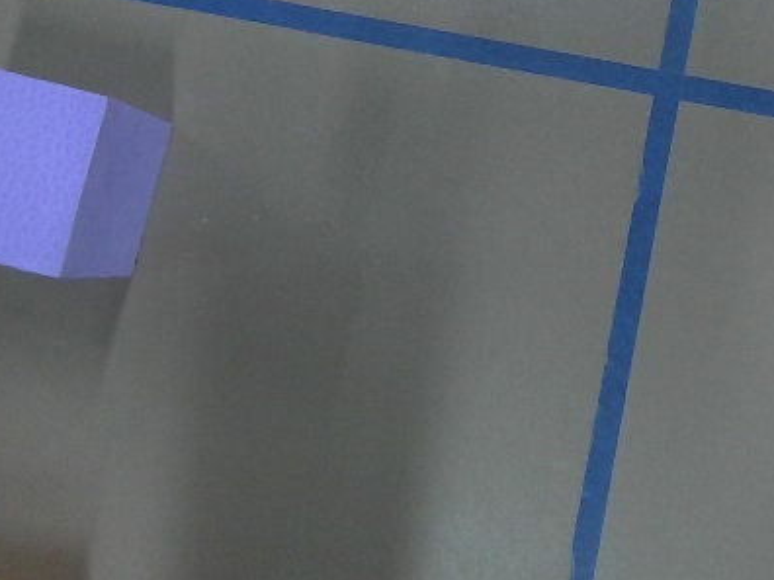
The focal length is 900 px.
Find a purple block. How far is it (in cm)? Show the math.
Position in the image: (30, 174)
Opposite edges: (4, 265), (50, 83)
Span in the image = √((50 - 4)² + (265 - 83)²) = 188 px
True span ≈ 5.9 cm
Depth = focal length · true span / span in the image = 900 · 5.9 / 188 = 28.2 cm
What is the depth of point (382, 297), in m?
0.343
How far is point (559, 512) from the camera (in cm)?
33.7
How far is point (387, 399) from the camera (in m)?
0.340
